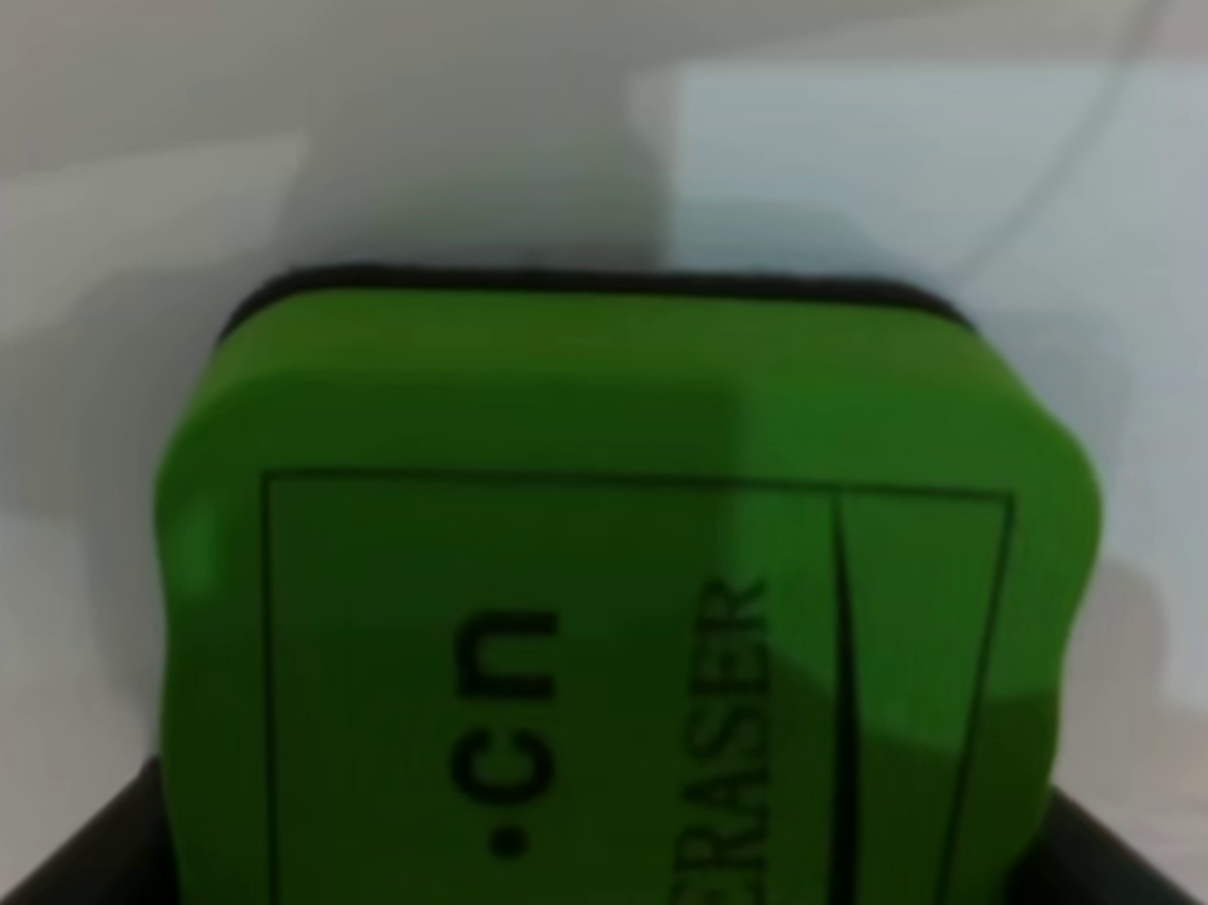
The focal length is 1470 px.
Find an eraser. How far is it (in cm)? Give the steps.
Location: (628, 661)
Edge pixels: (168, 647), (1066, 647)
Span in pixels = 1066 − 168 = 898 px
Actual span ≈ 5.3 cm
Distance = focal length × actual span / span in pixels = 1470 × 5.3 / 898 = 8.7 cm
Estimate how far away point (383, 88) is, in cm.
9.3
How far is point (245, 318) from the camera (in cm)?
10.0
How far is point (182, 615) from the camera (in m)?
0.086
